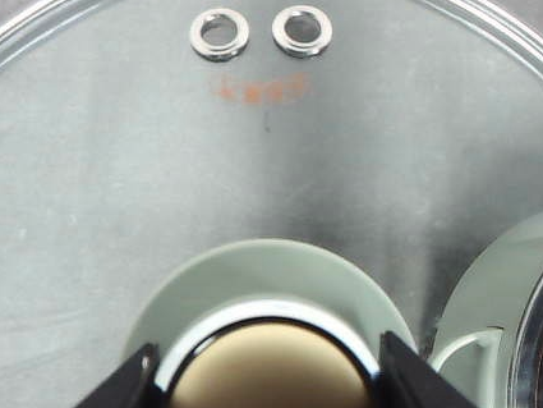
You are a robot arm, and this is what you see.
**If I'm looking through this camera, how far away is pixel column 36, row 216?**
419 mm.

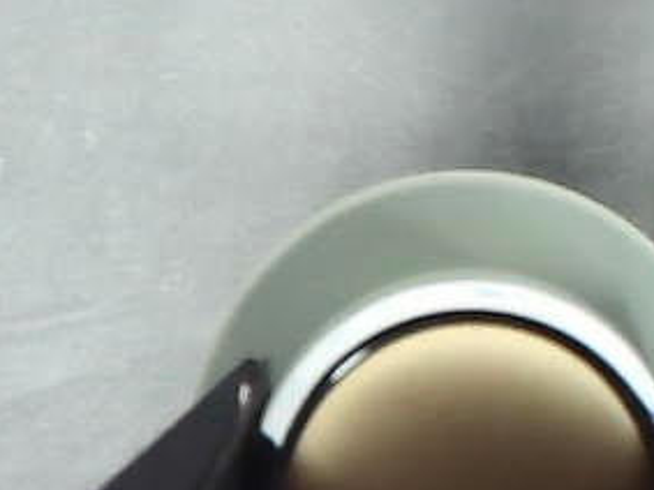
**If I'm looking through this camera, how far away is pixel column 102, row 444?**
428 mm.

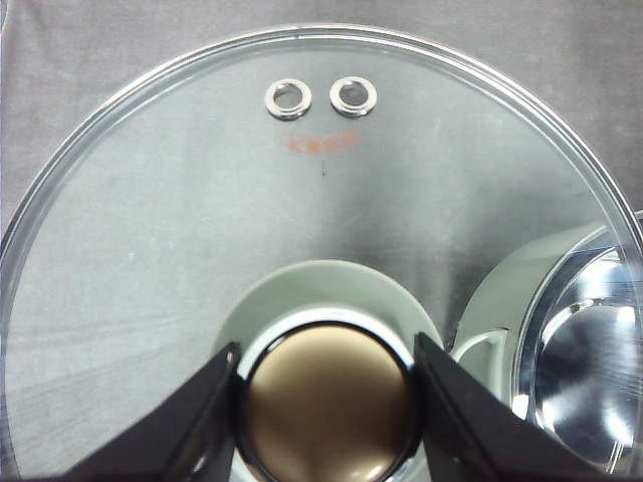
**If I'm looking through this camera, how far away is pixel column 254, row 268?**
415 mm.

